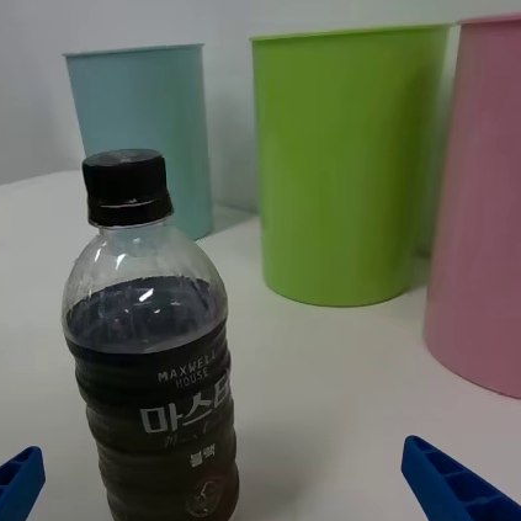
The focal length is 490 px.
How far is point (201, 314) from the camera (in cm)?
18.4
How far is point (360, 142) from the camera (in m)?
0.372
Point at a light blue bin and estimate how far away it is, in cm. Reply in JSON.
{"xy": [142, 131], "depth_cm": 53.2}
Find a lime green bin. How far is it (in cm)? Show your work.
Position in the image: (345, 161)
Opposite edges: (350, 30), (363, 304)
Size in the image = √((363 - 350)² + (304 - 30)²) = 274 px
Actual size ≈ 22.1 cm
Depth = focal length × actual size / size in the image = 490 × 22.1 / 274 = 39.5 cm
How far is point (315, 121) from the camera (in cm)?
37.3
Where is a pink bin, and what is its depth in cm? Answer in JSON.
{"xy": [482, 205], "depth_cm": 29.3}
